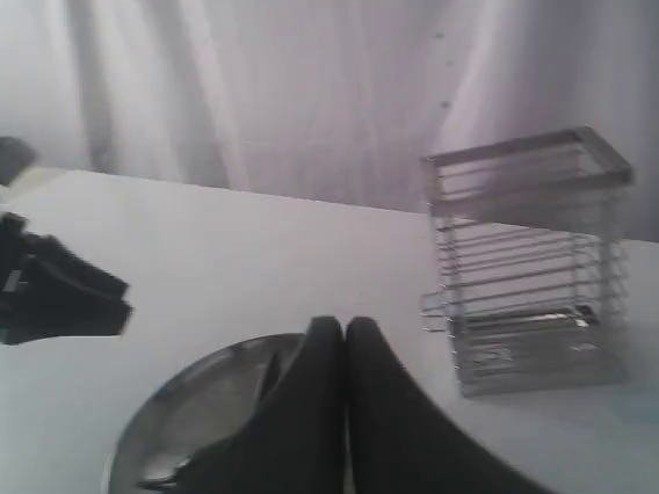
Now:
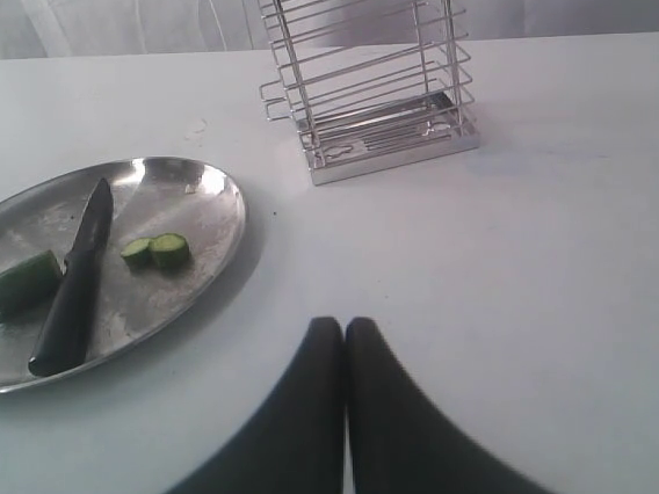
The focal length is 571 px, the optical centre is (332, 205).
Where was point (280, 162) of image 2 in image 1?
[430, 356]
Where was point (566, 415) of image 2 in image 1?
out of view
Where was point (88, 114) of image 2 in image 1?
[264, 258]
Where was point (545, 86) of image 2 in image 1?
out of view
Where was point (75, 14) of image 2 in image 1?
[258, 149]
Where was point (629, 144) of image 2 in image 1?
out of view
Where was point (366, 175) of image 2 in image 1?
[510, 392]
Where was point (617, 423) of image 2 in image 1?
out of view
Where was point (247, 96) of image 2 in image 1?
[401, 266]
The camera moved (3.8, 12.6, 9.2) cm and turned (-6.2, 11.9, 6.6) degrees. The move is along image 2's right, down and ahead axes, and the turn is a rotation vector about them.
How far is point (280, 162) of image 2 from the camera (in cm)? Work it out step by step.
Same point in image 1: (430, 356)
Lens distortion: small
Corrected for the turn = (430, 356) rotated by (6.2, -11.9, -6.6) degrees = (322, 285)
Disparity in y = 285 − 162 = 123 px
Pixels from centre = 285 − 205 = 80 px
Depth = (focal length × move down − pixels from centre × move ahead) / disparity = (571 × 12.6 − 80 × 9.2) / 123 = (7194.6 − 736) / 123 = 6458.6 / 123 = 52.5 cm
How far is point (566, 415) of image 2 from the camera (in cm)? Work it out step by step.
Same point in image 1: out of view, so can't triangulate
Depth by eye ≈ 27.5 cm
